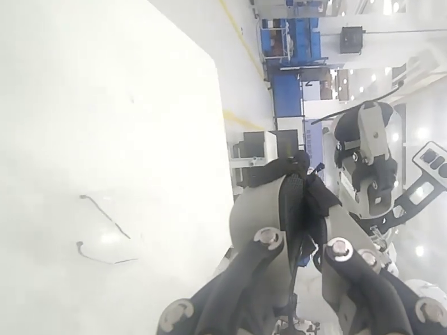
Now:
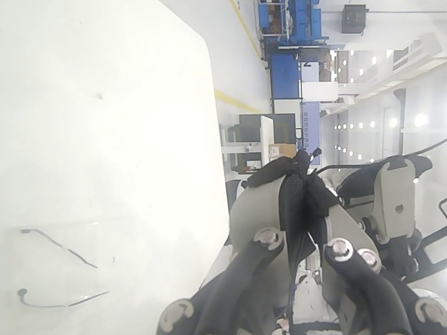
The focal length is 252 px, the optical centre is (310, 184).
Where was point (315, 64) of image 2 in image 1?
[316, 83]
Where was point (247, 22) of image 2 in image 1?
[250, 46]
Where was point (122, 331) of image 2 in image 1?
[146, 297]
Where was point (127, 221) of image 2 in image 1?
[151, 204]
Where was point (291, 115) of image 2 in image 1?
[294, 132]
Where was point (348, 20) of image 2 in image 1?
[346, 41]
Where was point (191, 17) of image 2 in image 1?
[199, 42]
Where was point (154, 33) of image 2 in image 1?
[173, 51]
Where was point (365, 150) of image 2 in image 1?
hidden
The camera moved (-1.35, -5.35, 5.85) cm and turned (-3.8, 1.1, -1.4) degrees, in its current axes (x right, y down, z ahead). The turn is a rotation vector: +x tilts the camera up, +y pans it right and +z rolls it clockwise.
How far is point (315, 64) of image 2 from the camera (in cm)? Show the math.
Match in image 1: (316, 83)
Lens distortion: small
Corrected for the turn = (316, 83) rotated by (3.8, -1.1, 1.4) degrees = (314, 63)
Parallax in x = 314 - 315 = -1 px, too small to triangulate
Estimated depth ≈ 641.0 cm
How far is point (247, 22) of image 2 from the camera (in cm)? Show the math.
Match in image 1: (250, 46)
Lens distortion: small
Corrected for the turn = (250, 46) rotated by (3.8, -1.1, 1.4) degrees = (246, 21)
Parallax in x = 246 - 247 = -1 px, too small to triangulate
Estimated depth ≈ 443.4 cm
